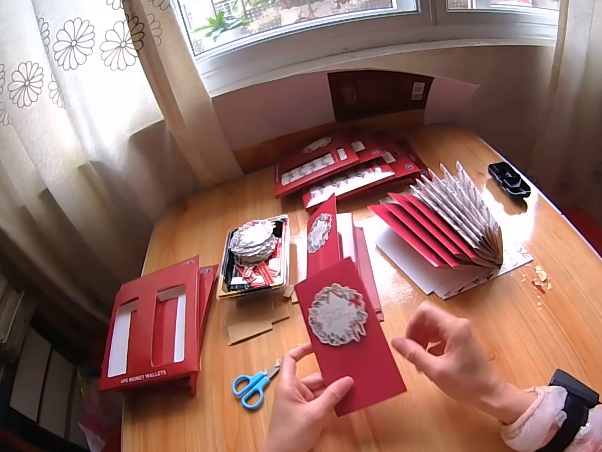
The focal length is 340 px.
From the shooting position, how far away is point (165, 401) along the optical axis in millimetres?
449

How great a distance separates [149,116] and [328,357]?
0.668 meters

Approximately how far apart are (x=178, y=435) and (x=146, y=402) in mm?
99

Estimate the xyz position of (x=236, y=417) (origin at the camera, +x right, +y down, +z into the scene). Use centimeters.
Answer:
(-9.7, 25.1, 39.4)

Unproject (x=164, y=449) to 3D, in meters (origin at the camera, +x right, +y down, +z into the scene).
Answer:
(-0.213, 0.305, 0.374)

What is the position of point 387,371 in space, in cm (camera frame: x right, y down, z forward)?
(9.2, 16.0, 33.4)

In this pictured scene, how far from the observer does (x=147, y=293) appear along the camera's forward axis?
1.759 ft

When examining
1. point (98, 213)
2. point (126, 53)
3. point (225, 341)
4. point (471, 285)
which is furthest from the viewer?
point (98, 213)

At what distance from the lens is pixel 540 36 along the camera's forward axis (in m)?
0.709

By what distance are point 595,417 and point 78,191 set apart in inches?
42.69

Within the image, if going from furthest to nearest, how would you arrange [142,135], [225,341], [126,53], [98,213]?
1. [98,213]
2. [142,135]
3. [126,53]
4. [225,341]

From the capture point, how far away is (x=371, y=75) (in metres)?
0.729

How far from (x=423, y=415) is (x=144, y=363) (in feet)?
1.315

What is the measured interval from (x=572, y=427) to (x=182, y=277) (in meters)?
0.596

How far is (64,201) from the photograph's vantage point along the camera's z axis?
2.397 ft

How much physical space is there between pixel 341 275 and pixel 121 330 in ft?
1.308

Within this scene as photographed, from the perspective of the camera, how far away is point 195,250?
2.243 ft

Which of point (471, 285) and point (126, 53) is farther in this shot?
point (126, 53)

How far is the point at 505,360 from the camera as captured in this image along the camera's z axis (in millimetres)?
345

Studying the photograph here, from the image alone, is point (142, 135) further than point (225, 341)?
Yes

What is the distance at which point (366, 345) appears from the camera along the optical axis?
0.354m

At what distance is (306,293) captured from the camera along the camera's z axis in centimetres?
41.1
